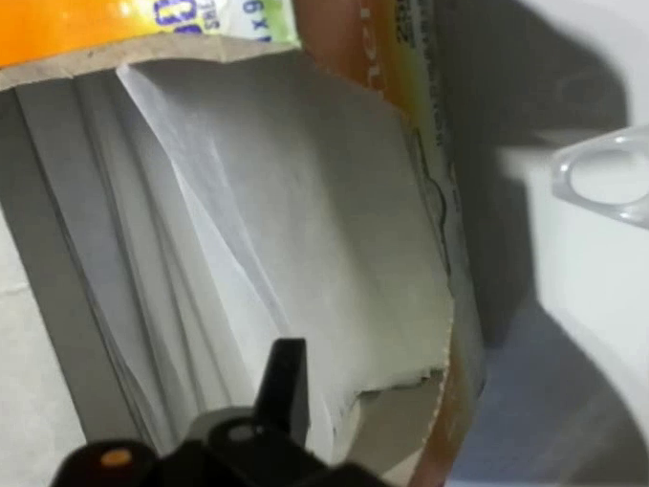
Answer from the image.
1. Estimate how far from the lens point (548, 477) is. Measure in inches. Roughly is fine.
13
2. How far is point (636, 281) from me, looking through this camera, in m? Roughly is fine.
0.29
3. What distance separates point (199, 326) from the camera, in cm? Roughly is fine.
28
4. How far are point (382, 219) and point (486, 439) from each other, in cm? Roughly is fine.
12
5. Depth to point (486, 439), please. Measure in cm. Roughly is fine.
33
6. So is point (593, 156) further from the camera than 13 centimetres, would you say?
Yes.
